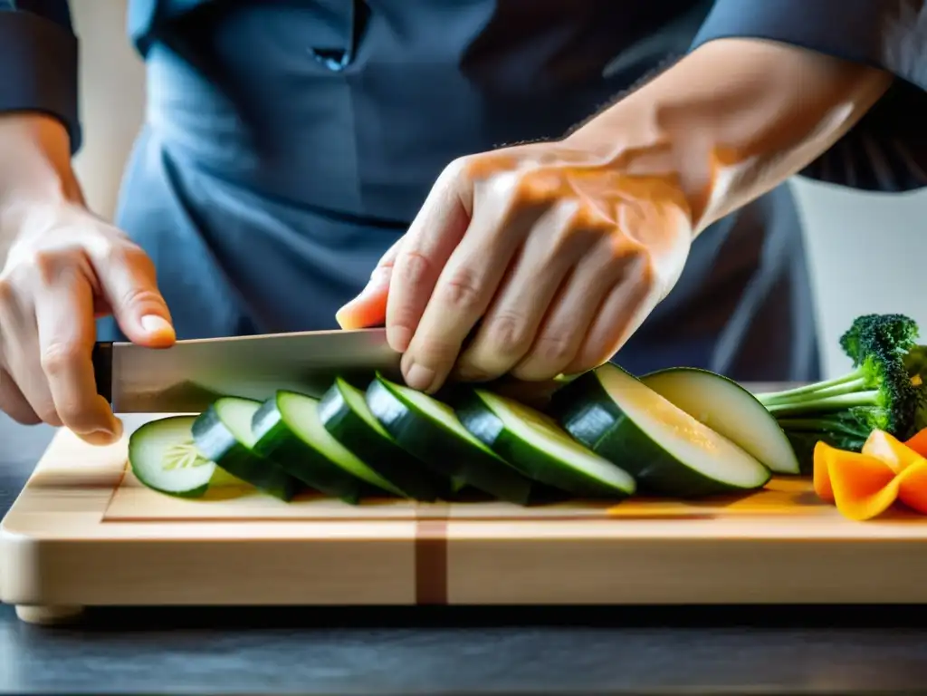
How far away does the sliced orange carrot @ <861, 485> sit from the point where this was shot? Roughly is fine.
Somewhere near 64 cm.
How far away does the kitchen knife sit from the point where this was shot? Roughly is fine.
Somewhere near 71 cm.
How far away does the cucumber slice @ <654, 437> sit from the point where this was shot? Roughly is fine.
Somewhere near 65 cm.
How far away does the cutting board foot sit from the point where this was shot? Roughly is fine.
Somewhere near 60 cm.
